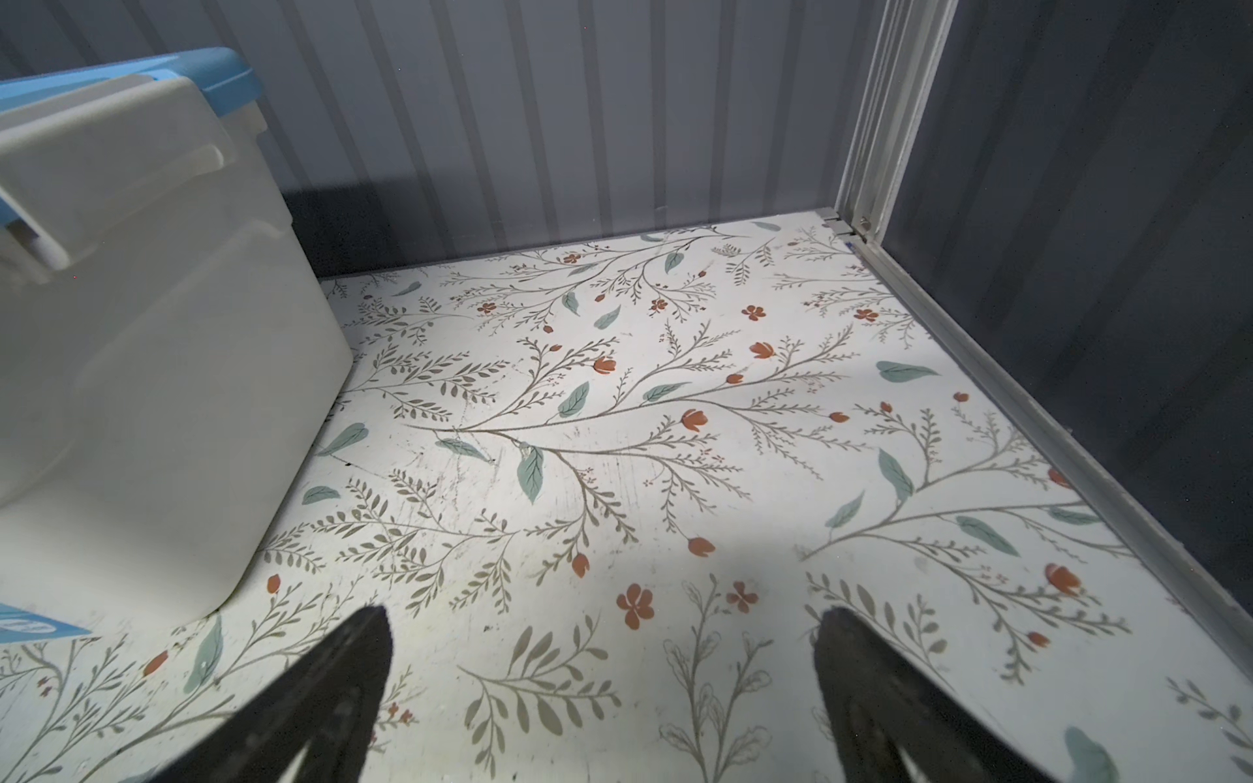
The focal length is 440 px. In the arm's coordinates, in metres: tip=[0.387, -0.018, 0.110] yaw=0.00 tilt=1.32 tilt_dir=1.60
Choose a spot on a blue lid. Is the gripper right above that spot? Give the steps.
Blue lid: pixel (219, 72)
Going straight down, the gripper lands at: (622, 745)
Error right in the picture ≈ -0.168 m
Error up in the picture ≈ 0.205 m
Picture right, in the arm's axes = (cos(yaw), sin(yaw)) = (cos(0.00), sin(0.00)) = (1.000, 0.000)
Picture up, in the arm's axes = (-sin(yaw), cos(yaw)) = (0.000, 1.000)
Move = error right · picture right + error up · picture up = -0.168 · (1.000, 0.000) + 0.205 · (0.000, 1.000) = (-0.168, 0.205) m
New position = tip + move = (0.387, -0.018) + (-0.168, 0.205) = (0.219, 0.187) m
Distance to move = √((-0.168)² + 0.205²) = 0.265 m
Lined up (within 0.02 m)? 0.265 ≥ 0.02, so no
